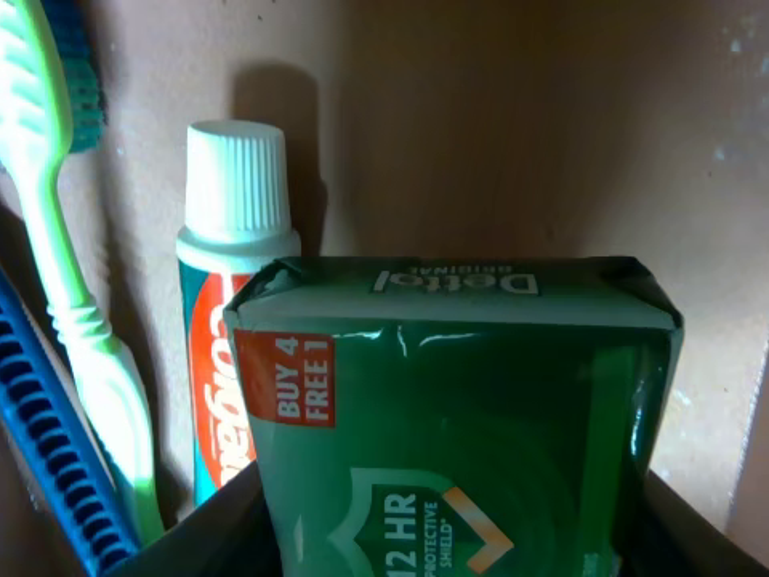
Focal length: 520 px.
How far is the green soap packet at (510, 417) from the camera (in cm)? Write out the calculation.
Real span ≈ 4.8 cm
Edges: (249, 417), (659, 417)
Span in pixels = 659 - 249 = 410 px
Depth = focal length · real span / span in pixels = 520 · 4.8 / 410 = 6.1 cm
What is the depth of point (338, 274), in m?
0.07
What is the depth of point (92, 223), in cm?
10.9
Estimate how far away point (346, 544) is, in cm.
6.5
